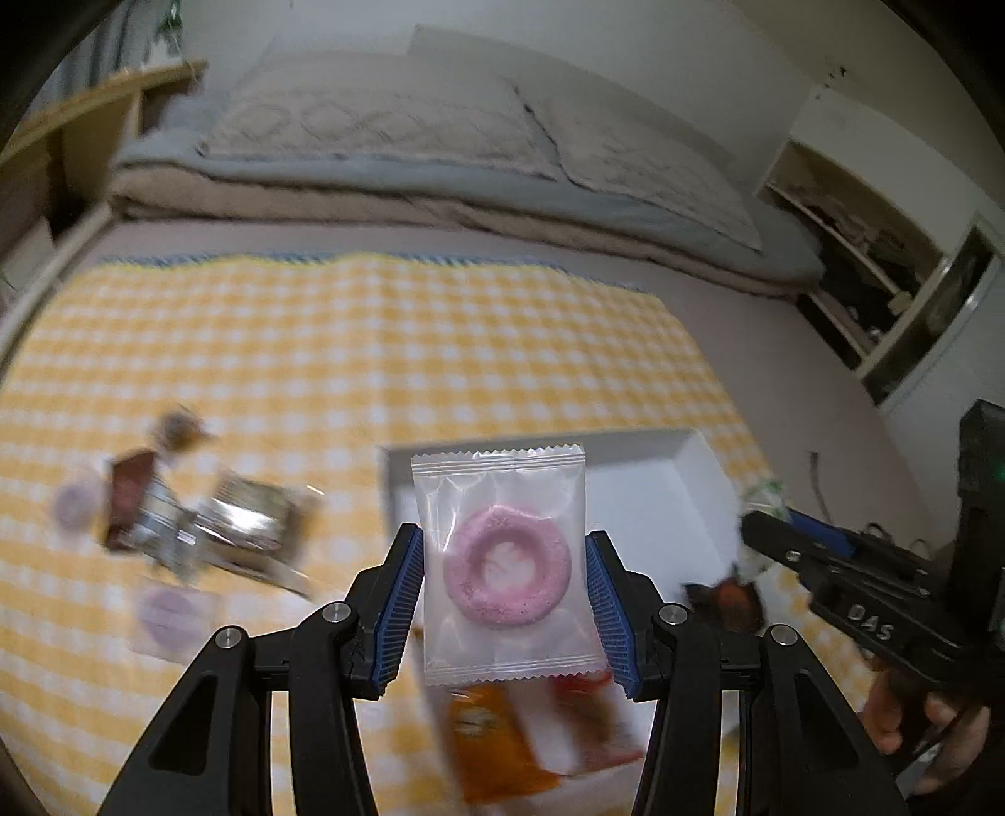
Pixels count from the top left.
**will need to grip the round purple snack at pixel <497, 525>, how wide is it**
1.4 in

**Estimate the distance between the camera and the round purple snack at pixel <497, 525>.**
4.6 in

